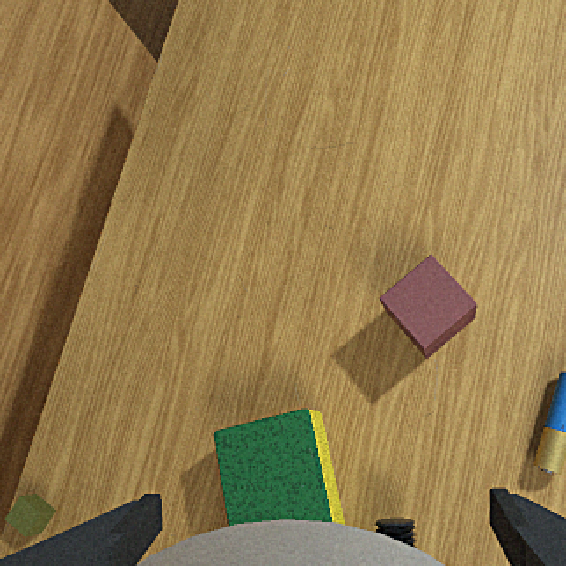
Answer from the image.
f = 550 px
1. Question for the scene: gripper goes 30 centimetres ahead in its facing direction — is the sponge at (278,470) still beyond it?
No.
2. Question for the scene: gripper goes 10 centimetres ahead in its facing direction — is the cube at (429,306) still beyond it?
Yes.
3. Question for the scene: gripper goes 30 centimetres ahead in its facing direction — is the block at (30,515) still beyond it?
No.
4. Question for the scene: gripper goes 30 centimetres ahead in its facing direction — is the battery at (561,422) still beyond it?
No.
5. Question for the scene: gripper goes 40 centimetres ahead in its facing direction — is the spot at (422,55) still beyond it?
No.
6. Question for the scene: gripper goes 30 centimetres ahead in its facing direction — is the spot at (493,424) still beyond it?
No.
